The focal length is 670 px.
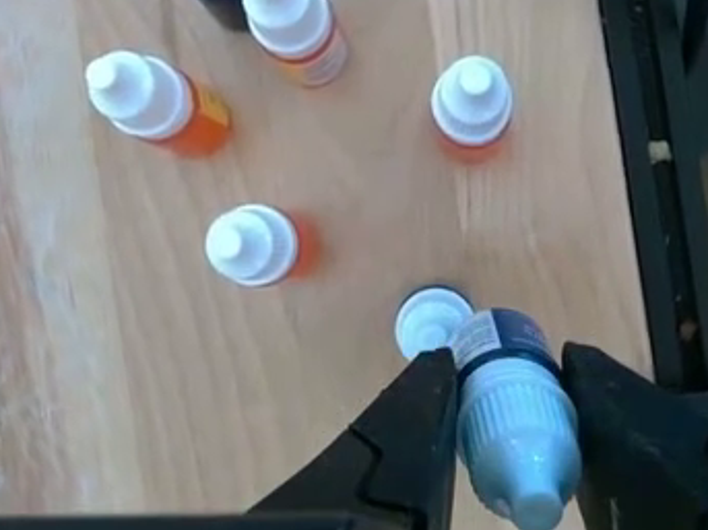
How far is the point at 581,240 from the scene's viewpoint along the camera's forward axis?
167 mm

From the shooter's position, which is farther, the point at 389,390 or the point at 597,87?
the point at 597,87

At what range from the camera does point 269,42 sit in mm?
143

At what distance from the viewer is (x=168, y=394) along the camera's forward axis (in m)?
0.18

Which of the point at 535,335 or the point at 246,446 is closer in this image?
the point at 535,335

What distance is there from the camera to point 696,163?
164 millimetres

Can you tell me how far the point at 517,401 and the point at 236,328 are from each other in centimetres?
10.8

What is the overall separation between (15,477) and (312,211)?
0.10 meters

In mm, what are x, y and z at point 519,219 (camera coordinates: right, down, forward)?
(43, -12, 169)

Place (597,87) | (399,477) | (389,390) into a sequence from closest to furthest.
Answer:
(399,477) < (389,390) < (597,87)

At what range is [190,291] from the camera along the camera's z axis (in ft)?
0.59

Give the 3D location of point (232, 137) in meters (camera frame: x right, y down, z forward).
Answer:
(-0.031, -0.033, 0.179)

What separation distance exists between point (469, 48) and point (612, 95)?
0.128 feet

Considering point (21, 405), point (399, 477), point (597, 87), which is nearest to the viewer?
point (399, 477)

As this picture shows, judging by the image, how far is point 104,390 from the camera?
0.607 feet

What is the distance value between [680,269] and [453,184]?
0.06 metres

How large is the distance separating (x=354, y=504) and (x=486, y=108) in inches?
3.54

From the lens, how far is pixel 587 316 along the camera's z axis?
167 millimetres

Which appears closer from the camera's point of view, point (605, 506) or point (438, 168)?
point (605, 506)

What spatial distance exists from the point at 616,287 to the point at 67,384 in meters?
0.15

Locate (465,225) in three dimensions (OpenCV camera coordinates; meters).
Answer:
(0.029, -0.010, 0.171)

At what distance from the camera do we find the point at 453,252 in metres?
0.17

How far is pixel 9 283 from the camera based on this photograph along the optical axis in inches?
7.41
